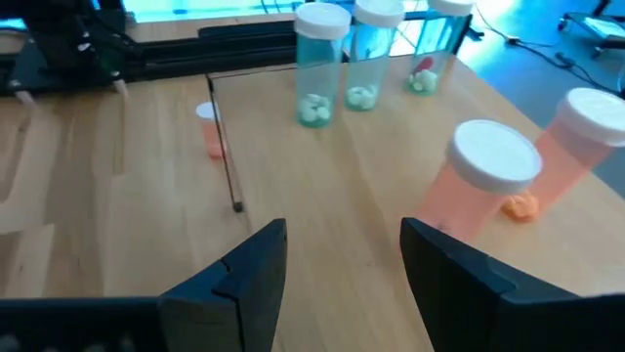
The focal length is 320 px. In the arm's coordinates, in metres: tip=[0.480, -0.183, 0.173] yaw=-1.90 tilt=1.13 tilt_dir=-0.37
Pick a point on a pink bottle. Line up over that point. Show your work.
Pink bottle: pixel (584, 132)
Spot straight below the gripper: (338, 271)
Offset right in the picture ≈ 0.084 m
Offset up in the picture ≈ 0.028 m
Picture right, in the arm's axes = (cos(yaw), sin(yaw)) = (cos(-1.90), sin(-1.90)) = (-0.323, -0.946)
Picture up, in the arm's axes = (-sin(yaw), cos(yaw)) = (0.946, -0.323)
Move = offset right * picture right + offset up * picture up = 0.084 * (-0.323, -0.946) + 0.028 * (0.946, -0.323) = (-0.001, -0.089) m
Target = tip + move = (0.480, -0.183) + (-0.001, -0.089) = (0.479, -0.272) m
Length of the move = sqrt((-0.001)^2 + (-0.089)^2) = 0.089 m
Lined up to begin with (within 0.02 m)? 0.089 >= 0.02, so no
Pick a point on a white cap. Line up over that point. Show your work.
White cap: pixel (493, 156)
Spot straight below the gripper: (338, 271)
Offset right in the picture ≈ 0.040 m
Offset up in the picture ≈ 0.009 m
Picture right, in the arm's axes = (cos(yaw), sin(yaw)) = (cos(-1.90), sin(-1.90)) = (-0.323, -0.946)
Picture up, in the arm's axes = (-sin(yaw), cos(yaw)) = (0.946, -0.323)
Move = offset right * picture right + offset up * picture up = 0.040 * (-0.323, -0.946) + 0.009 * (0.946, -0.323) = (-0.004, -0.041) m
Target = tip + move = (0.480, -0.183) + (-0.004, -0.041) = (0.476, -0.224) m
Length of the move = sqrt((-0.004)^2 + (-0.041)^2) = 0.041 m
Lined up to begin with (within 0.02 m)? 0.041 >= 0.02, so no
